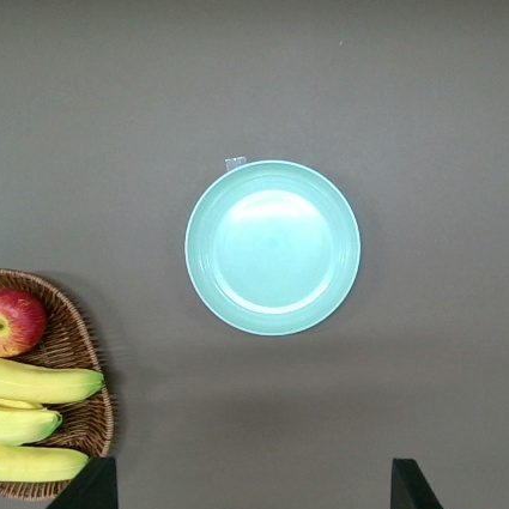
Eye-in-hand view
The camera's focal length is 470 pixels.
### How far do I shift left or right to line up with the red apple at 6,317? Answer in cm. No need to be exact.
29 centimetres left to line up with the red apple at 6,317.

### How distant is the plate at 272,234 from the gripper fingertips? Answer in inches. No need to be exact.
Approximately 16 inches.

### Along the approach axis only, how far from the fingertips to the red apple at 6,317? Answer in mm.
Around 335 millimetres to go.

